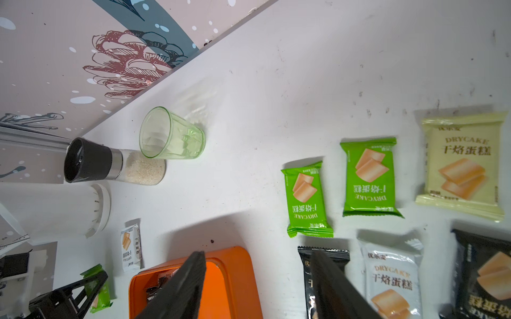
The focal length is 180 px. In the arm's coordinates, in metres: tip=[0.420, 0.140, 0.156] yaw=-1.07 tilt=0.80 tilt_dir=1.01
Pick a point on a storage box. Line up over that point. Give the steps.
Storage box: at (237, 276)
Where the gripper would land: (306, 227)
Error right in the image: about -0.080 m
Error up in the image: about -0.054 m
Image right, in the arm's axes = (cos(yaw), sin(yaw)) = (cos(-1.07), sin(-1.07)) = (0.480, -0.877)
Image up, in the arm's axes = (-sin(yaw), cos(yaw)) = (0.877, 0.480)
Move = error right * image right + error up * image up = -0.080 * (0.480, -0.877) + (-0.054) * (0.877, 0.480) = (-0.086, 0.044) m
New position = tip + move = (0.420, 0.140) + (-0.086, 0.044) = (0.334, 0.184) m
Distance to move = sqrt((-0.086)^2 + 0.044^2) = 0.097 m
Already lined up (within 0.02 m)? 0.097 >= 0.02, so no
